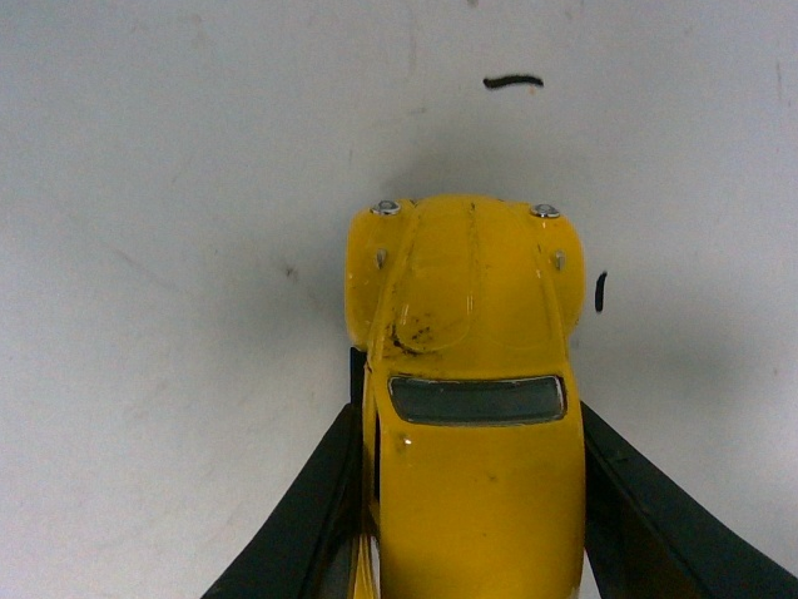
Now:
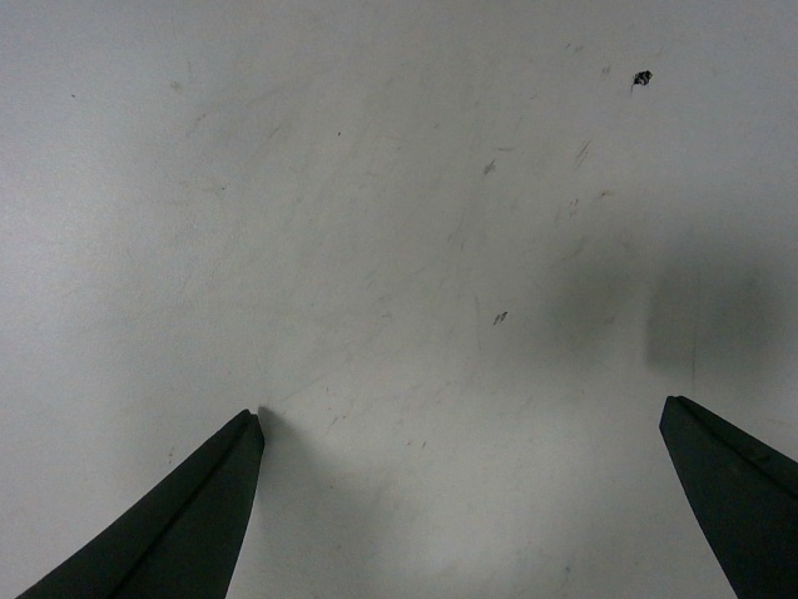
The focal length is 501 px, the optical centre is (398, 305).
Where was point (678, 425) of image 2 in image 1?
on the gripper
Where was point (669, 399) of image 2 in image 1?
on the gripper
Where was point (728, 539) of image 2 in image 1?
on the gripper
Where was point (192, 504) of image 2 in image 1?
on the gripper
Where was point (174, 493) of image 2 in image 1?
on the gripper
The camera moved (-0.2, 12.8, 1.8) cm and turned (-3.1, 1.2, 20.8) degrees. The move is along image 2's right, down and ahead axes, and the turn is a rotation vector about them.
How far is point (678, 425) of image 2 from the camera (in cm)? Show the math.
In image 1: it moves with the camera, so can't triangulate
Depth: about 9.3 cm
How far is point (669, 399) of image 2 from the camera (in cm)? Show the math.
In image 1: it moves with the camera, so can't triangulate
Depth: about 9.4 cm
